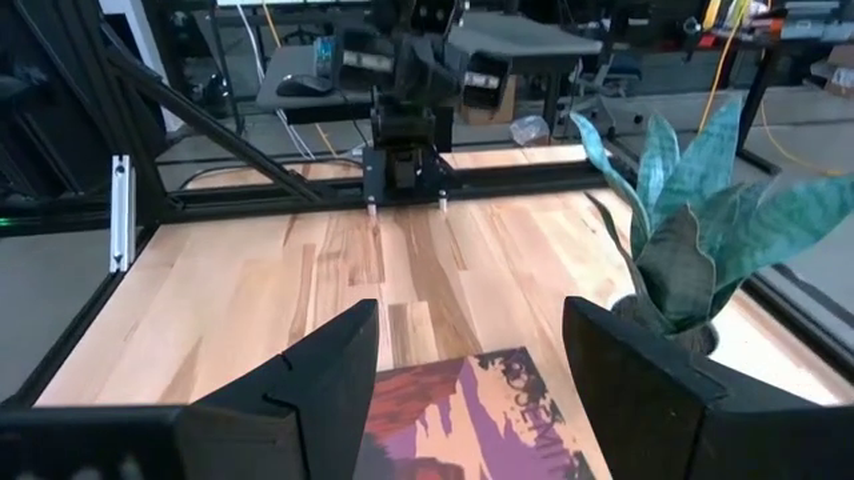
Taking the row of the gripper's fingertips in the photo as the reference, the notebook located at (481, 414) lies below it.
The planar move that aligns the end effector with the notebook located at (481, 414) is 27 mm right and 206 mm down.
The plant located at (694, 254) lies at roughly 245 mm from the camera.
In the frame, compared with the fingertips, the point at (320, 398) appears lower.
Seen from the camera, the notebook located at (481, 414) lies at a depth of 358 mm.
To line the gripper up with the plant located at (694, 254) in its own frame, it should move 137 mm right and 38 mm down.
